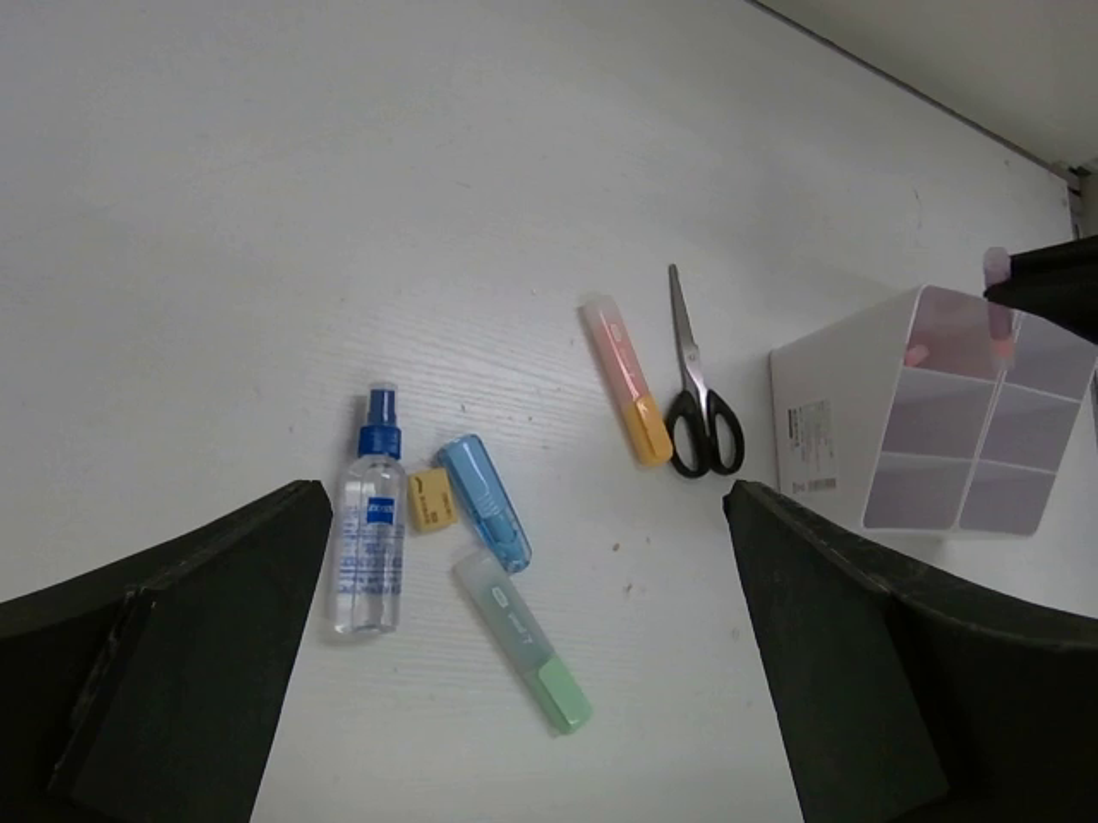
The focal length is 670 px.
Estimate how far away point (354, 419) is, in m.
0.37
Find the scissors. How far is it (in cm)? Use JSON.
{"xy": [699, 407], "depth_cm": 46.8}
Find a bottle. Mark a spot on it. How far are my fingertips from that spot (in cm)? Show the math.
Where the fingertips would meet: at (527, 494), depth ≈ 14.9 cm
Bottle: at (374, 480), depth ≈ 34.3 cm
Ahead = object depth − fingertip depth = 34.3 − 14.9 = 19.4 cm
Right of the fingertips ≈ -8.6 cm
Down from the fingertips ≈ 1.4 cm
Distance = √(ahead² + right² + down²) = √(19.4² + (-8.6)² + 1.4²) = 21.3 cm
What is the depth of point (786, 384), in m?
0.50
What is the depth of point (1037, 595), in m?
0.60
